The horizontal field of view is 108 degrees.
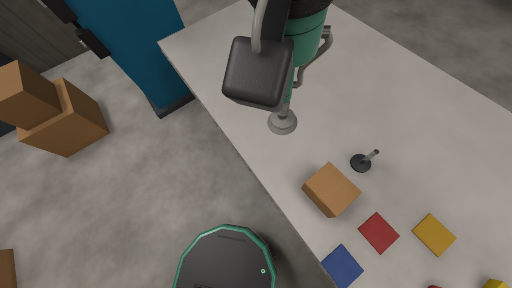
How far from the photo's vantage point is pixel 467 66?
1.73 metres

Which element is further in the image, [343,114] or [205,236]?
[205,236]

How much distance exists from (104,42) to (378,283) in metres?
1.72

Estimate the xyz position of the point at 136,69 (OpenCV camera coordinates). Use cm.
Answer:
(-85.5, -53.3, 133.9)

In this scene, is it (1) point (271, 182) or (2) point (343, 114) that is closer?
(1) point (271, 182)

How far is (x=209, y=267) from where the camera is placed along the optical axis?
1015 mm

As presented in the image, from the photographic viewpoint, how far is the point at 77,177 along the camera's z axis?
1565 millimetres

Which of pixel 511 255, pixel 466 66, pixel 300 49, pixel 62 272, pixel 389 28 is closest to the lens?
pixel 300 49

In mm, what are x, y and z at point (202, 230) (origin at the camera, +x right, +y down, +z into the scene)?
(-379, 613, 1326)

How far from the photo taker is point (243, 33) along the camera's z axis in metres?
1.04

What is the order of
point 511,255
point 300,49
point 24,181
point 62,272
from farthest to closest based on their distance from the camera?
1. point 24,181
2. point 62,272
3. point 511,255
4. point 300,49

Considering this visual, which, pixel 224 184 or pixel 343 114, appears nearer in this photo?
pixel 343 114

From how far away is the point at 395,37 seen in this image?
6.399 feet

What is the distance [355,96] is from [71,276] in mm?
2064

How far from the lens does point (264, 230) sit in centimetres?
129.6

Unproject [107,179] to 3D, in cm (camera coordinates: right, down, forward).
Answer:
(-122.0, 29.2, 153.7)

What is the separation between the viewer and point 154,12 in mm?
1155

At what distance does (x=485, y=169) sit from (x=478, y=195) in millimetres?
108

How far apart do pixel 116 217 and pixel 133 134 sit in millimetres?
705

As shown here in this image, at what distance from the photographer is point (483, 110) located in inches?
29.27

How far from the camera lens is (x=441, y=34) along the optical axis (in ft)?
6.30

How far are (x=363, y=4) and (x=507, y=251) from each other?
2.62m

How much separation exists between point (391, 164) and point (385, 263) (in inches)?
12.85
